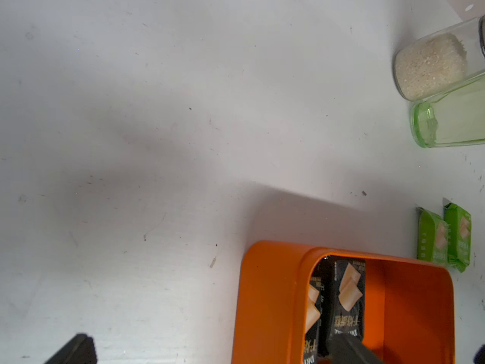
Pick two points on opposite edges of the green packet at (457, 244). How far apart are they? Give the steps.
Real size ≈ 7.9 cm
Endpoints: (457, 206), (457, 269)
Size in the image = 269 − 206 = 63 px
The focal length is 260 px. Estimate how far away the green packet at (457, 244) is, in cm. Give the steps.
Distance = focal length × real size ÷ size in the image = 260 × 7.9 ÷ 63 = 32.6 cm
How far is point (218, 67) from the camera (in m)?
0.193
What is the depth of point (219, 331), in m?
0.180
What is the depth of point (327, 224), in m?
0.239
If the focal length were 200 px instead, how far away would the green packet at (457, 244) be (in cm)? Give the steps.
Distance = focal length × real size ÷ size in the image = 200 × 7.9 ÷ 63 = 25.1 cm
